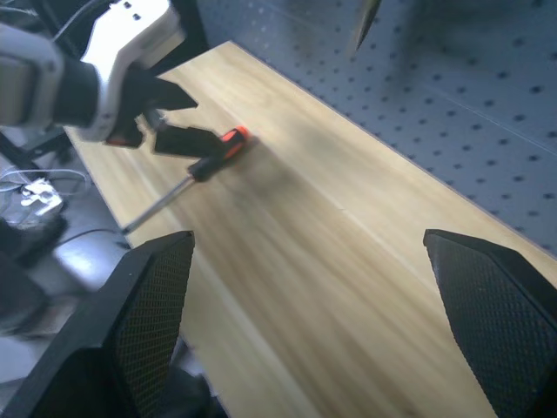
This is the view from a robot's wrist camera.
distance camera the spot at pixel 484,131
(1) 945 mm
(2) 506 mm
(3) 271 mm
(3) 271 mm
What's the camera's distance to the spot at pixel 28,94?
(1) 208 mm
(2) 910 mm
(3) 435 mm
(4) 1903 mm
(1) 208 mm
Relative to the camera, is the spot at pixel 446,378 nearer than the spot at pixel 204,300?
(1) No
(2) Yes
(2) Yes
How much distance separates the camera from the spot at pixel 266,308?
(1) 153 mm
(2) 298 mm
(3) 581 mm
(2) 298 mm
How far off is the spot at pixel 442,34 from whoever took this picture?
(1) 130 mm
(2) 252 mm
(2) 252 mm
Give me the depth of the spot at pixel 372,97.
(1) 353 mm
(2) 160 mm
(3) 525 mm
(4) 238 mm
(1) 353 mm
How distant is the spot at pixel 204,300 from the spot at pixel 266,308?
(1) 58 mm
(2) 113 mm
(1) 58 mm
